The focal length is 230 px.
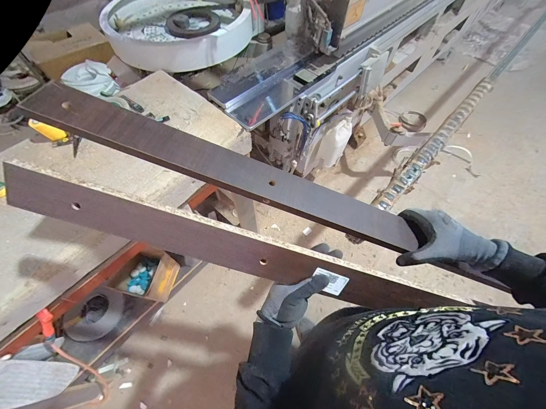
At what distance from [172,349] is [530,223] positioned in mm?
2727

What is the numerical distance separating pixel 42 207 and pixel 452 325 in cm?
54.4

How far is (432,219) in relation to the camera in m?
0.42

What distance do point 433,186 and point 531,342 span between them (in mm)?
2120

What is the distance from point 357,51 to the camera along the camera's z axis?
1098 mm

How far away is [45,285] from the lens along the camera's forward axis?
0.56m

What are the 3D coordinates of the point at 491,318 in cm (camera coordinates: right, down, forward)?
(22.4, 11.7, 24.1)

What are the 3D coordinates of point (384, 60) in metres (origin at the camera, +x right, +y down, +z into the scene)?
(0.598, -0.771, 1.256)

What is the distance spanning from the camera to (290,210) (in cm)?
38.9

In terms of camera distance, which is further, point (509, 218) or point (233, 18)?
point (509, 218)

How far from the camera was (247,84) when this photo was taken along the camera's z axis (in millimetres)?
878

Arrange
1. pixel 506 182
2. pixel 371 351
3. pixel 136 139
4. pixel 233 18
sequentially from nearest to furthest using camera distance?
pixel 371 351 → pixel 136 139 → pixel 233 18 → pixel 506 182

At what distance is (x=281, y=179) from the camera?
400 millimetres

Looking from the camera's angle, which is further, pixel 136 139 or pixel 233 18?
pixel 233 18

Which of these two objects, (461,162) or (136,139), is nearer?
(136,139)

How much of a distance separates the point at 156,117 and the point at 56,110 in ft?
1.72

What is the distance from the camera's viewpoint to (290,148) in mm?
1168

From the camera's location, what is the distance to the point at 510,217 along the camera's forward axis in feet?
6.22

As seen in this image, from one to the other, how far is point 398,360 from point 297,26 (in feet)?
3.98

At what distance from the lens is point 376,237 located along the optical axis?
0.41 metres

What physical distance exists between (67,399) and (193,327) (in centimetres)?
56.4

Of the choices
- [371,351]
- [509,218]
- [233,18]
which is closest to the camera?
[371,351]

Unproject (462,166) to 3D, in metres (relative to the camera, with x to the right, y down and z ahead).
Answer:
(1.751, -0.354, 2.167)
